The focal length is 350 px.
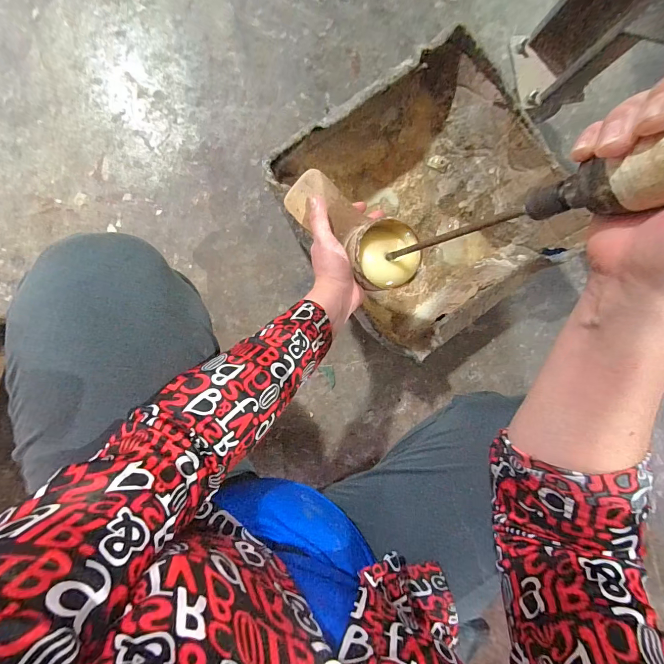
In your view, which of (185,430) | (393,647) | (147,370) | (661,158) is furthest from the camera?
(147,370)

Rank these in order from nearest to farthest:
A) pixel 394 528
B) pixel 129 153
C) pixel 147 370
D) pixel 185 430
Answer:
pixel 185 430 → pixel 147 370 → pixel 394 528 → pixel 129 153

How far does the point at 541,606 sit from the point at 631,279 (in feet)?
0.687

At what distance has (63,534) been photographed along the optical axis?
0.527ft

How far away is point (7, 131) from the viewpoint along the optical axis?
0.568 m

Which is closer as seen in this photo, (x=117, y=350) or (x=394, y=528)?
(x=117, y=350)

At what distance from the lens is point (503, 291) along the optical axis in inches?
22.02

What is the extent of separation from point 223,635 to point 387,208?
0.601 m

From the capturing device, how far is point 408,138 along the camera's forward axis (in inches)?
23.90

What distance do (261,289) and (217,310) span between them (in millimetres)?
85

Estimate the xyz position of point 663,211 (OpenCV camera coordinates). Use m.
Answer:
(0.155, -0.056, 0.166)

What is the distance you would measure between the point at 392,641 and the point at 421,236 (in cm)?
56.5

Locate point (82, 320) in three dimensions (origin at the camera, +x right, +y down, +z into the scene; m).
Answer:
(-0.178, -0.008, 0.252)

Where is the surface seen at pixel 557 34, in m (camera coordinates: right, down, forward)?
(0.308, -0.406, 0.483)

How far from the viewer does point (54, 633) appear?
0.130 meters

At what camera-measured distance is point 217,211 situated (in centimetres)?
60.6

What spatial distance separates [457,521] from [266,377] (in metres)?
0.234

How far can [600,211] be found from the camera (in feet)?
0.620

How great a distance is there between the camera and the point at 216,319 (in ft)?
2.011

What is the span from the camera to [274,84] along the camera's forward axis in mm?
603

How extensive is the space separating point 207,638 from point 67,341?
210 millimetres

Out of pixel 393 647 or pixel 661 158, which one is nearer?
pixel 661 158

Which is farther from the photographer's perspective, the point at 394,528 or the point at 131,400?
the point at 394,528
